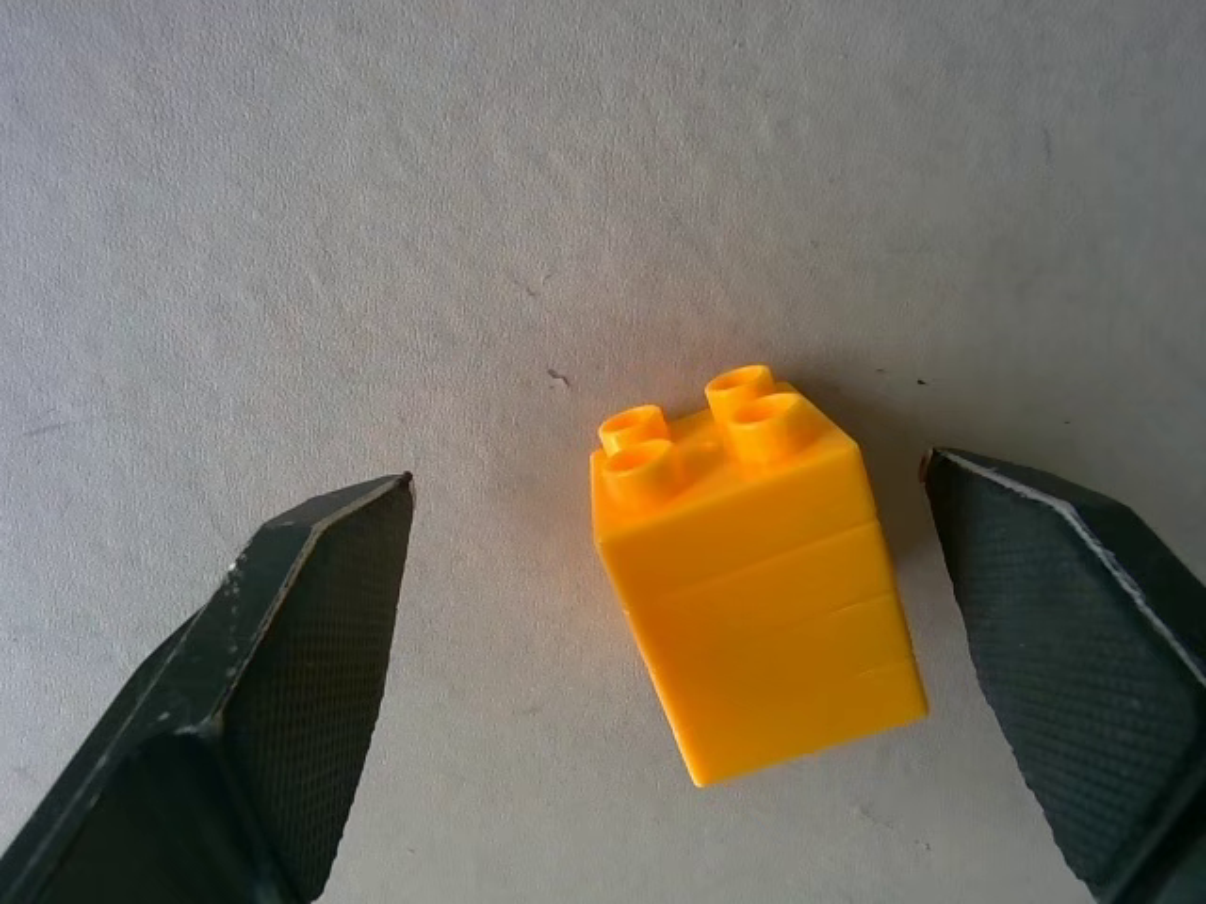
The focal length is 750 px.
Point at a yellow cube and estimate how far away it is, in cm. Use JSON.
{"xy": [739, 537], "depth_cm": 8.2}
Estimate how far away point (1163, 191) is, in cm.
9.7
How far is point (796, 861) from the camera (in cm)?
14.0
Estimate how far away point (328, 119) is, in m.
0.096
